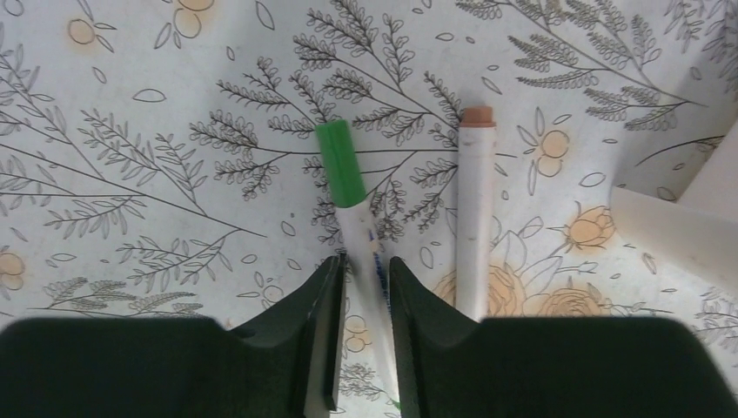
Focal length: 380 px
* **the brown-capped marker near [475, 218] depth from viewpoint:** 143 mm
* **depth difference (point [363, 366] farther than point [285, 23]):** 36 mm
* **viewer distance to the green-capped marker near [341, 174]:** 129 mm
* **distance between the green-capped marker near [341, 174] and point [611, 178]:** 104 mm
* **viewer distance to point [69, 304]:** 156 mm
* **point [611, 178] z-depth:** 144 mm
